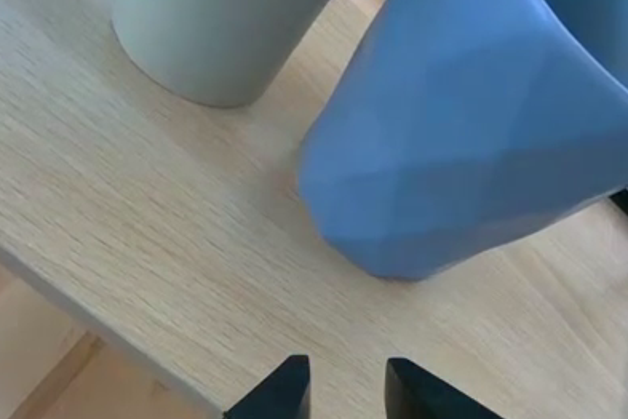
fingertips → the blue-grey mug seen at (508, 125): 6 centimetres
